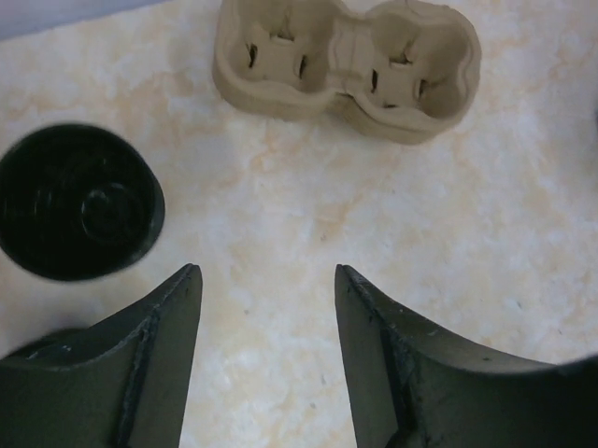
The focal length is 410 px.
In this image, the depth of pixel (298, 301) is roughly 38.5 cm.
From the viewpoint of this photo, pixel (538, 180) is 45.6 cm away.
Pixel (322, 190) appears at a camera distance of 39.8 cm.
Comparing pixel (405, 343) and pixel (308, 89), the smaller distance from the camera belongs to pixel (405, 343).
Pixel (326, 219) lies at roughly 39.7 cm from the camera.
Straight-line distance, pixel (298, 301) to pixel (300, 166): 13.0 cm.
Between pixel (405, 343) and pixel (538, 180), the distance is 44.9 cm.
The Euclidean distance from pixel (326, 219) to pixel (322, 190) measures 2.8 cm.
